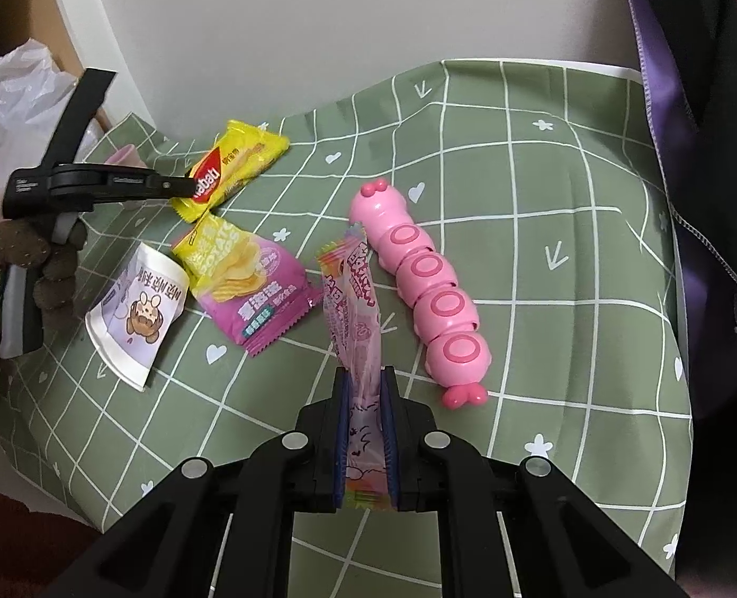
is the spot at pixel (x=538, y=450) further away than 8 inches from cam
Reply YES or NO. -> NO
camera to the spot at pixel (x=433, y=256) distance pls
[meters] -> Estimated at 0.174 meters.
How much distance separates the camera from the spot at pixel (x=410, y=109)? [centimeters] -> That's 23.3 centimeters.
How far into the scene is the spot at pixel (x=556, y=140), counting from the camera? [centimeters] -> Depth: 16.4 centimeters.
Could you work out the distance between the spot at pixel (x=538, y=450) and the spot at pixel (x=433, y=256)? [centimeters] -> Roughly 11.5 centimeters in a straight line.
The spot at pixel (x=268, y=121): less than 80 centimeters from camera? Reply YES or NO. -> YES
